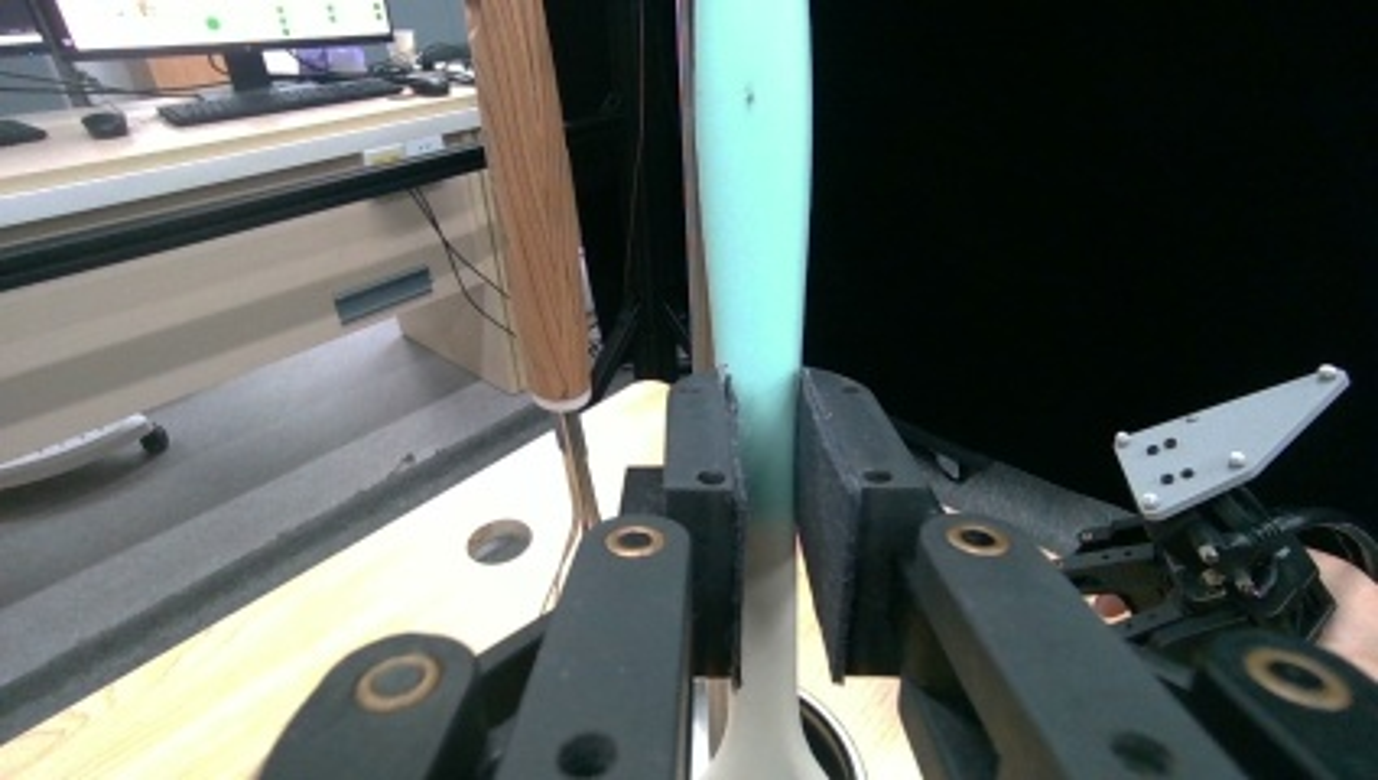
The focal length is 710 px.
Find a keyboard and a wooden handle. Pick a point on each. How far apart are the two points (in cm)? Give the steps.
Keyboard: at (294, 102), depth ≈ 140.6 cm
Wooden handle: at (531, 196), depth ≈ 15.6 cm
Difference across the image ≈ 93.0 cm
Depth difference = 140.6 - 15.6 = 125.0 cm
Distance = √(difference across the image² + depth difference²) = √(93.0² + 125.0²) = 155.8 cm
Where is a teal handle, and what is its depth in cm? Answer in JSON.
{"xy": [749, 209], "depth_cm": 9.2}
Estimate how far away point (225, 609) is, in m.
1.241
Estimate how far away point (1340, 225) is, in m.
0.841
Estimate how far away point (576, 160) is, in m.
1.339
